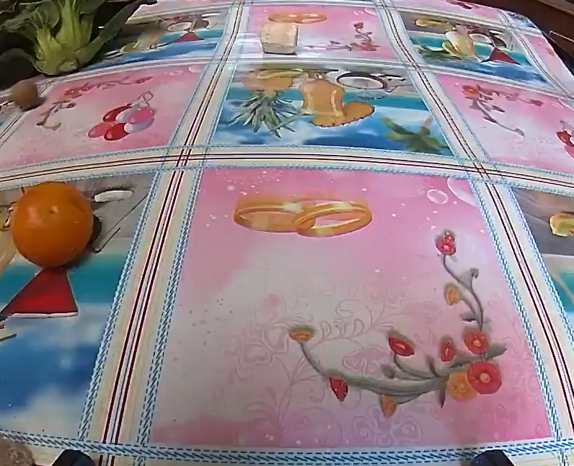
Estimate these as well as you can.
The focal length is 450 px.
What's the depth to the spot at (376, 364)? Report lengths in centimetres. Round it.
13cm
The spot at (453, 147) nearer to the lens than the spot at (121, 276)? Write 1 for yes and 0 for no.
0
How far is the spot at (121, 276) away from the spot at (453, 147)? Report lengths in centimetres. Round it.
18cm
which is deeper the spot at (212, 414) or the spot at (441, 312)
the spot at (441, 312)
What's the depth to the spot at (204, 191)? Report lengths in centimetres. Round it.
19cm
